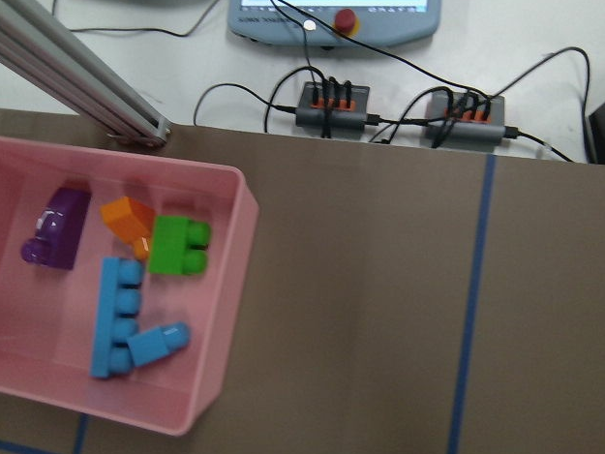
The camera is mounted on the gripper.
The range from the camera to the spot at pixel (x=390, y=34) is 0.598 m.
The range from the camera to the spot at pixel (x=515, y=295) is 0.453 m.
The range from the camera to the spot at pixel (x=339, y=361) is 0.465 m.
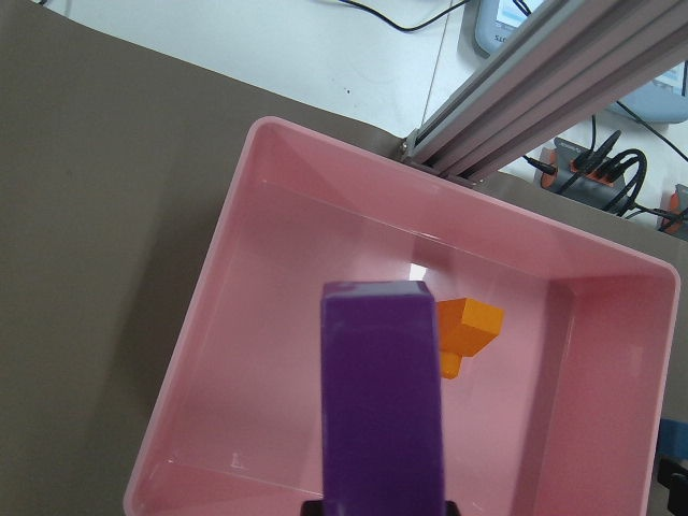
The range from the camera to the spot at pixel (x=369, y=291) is 0.142 m.
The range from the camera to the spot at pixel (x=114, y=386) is 0.355 m.
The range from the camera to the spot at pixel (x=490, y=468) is 0.412 m.
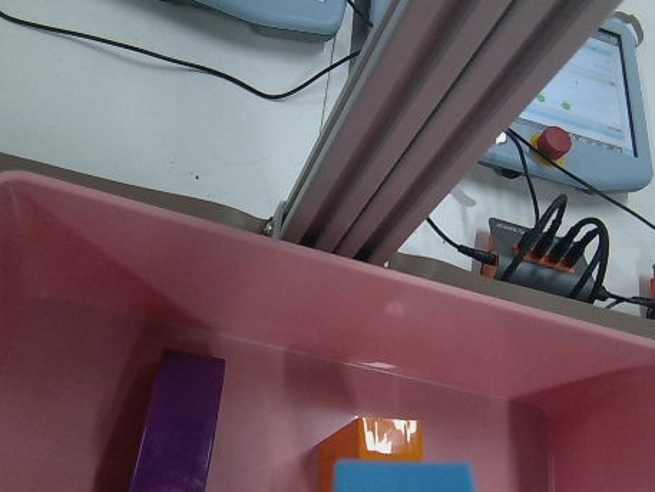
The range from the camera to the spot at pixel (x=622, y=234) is 0.638 m.
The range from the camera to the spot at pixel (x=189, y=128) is 0.544 m.
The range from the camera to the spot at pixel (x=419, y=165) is 0.294 m.
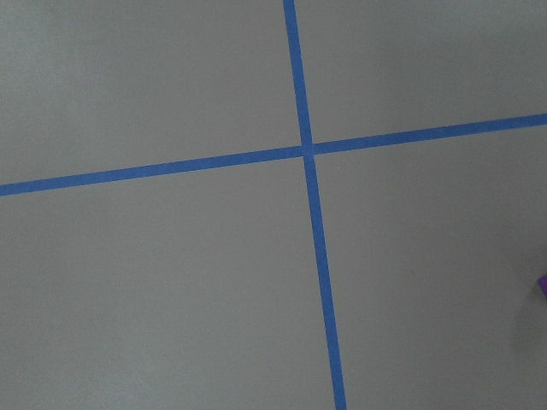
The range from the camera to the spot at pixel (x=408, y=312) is 0.353 m.
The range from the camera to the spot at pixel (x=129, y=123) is 0.354 m.
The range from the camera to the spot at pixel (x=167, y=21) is 0.351 m.
